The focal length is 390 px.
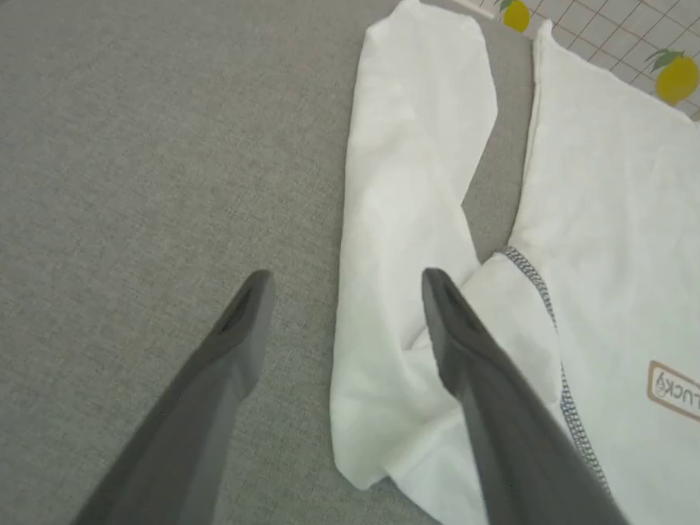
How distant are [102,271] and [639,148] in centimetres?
38.4

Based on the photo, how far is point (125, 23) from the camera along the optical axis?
0.756 feet

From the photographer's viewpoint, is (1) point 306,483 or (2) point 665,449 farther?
(2) point 665,449

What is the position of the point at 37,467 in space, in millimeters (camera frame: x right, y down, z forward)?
(-116, 76, 134)

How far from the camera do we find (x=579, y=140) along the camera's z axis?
288 mm

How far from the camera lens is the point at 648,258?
0.823ft

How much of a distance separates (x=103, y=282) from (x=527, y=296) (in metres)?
0.209

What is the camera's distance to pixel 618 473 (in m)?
0.186

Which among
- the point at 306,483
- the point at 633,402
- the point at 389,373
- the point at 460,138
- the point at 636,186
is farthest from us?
the point at 636,186

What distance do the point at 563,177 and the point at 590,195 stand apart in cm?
2.1

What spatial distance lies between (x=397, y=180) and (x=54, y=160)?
0.177m

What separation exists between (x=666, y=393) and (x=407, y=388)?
14.9 centimetres

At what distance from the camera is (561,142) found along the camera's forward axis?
280 millimetres

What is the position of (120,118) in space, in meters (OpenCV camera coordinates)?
(-0.124, -0.078, 0.199)

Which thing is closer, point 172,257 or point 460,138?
point 172,257

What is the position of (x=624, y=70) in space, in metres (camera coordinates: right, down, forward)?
(0.557, -0.390, 0.781)

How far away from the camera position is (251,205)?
0.640 ft

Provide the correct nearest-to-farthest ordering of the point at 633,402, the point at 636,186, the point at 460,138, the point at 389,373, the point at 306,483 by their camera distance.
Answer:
the point at 306,483, the point at 389,373, the point at 633,402, the point at 460,138, the point at 636,186

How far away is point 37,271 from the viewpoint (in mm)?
159

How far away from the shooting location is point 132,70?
0.215 m

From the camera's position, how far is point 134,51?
222 millimetres

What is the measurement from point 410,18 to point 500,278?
230 mm

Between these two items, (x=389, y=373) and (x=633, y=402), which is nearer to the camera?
(x=389, y=373)
